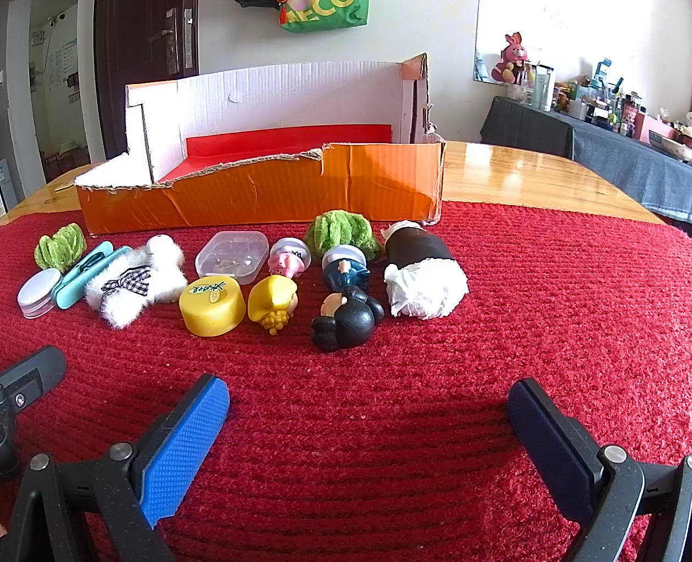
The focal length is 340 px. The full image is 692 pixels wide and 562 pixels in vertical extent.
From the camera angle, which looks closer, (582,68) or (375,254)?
(375,254)

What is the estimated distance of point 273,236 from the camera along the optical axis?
20.6cm

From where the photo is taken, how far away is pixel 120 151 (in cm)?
131.5

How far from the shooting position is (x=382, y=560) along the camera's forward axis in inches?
2.58

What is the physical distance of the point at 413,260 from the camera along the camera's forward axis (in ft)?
0.479

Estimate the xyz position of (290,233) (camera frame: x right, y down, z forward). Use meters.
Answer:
(-0.035, -0.030, 0.209)

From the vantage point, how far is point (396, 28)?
1.063 metres

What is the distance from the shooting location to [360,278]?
14.5cm

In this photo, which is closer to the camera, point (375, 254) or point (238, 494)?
point (238, 494)

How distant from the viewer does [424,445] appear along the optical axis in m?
0.095

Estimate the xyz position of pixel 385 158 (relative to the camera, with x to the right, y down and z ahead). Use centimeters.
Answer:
(2.2, -6.9, 18.2)

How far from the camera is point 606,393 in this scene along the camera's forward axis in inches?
3.97

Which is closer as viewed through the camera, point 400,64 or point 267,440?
point 267,440

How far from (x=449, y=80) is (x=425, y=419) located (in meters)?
1.430

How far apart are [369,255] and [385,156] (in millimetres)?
59

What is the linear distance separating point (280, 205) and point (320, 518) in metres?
0.174

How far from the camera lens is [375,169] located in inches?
7.33

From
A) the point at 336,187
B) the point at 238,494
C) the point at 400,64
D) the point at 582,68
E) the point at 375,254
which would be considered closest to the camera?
the point at 238,494

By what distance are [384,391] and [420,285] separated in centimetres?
4.5

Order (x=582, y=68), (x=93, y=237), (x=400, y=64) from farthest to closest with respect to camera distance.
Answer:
(x=582, y=68), (x=400, y=64), (x=93, y=237)

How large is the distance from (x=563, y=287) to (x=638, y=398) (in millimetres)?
78

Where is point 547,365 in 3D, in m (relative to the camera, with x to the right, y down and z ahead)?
(0.082, 0.034, 0.117)

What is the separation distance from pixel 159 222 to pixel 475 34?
141.4 cm
